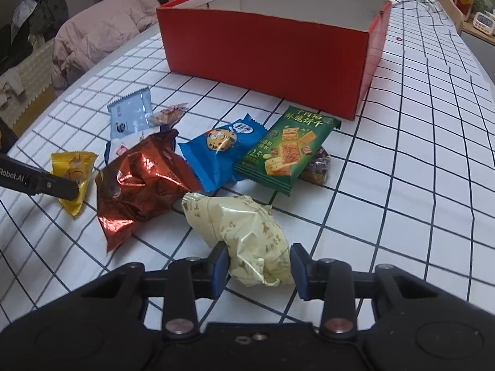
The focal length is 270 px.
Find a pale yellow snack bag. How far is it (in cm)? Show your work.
Location: (257, 243)
Opposite edges: (214, 197), (286, 284)
Apparent size = √((286 - 214)² + (284 - 197)²) = 113 px
Actual size ≈ 6.3 cm
Distance from the camera = focal length × actual size / apparent size = 270 × 6.3 / 113 = 15.1 cm
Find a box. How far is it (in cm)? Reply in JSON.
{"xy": [305, 43], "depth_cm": 23.7}
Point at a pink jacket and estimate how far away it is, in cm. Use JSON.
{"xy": [95, 32], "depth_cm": 80.4}
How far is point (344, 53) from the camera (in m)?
0.226
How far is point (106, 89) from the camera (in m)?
0.361
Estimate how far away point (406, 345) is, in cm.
4.5
